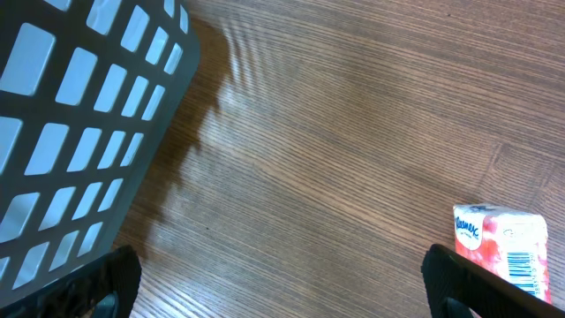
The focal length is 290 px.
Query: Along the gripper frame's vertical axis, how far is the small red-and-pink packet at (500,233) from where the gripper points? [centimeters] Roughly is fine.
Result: Shift 4 centimeters down.
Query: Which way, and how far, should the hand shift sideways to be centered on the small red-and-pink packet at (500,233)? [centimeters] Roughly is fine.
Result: I'd say 13 centimeters right.
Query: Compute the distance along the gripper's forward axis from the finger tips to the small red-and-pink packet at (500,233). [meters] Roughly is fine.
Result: 0.06 meters ahead.
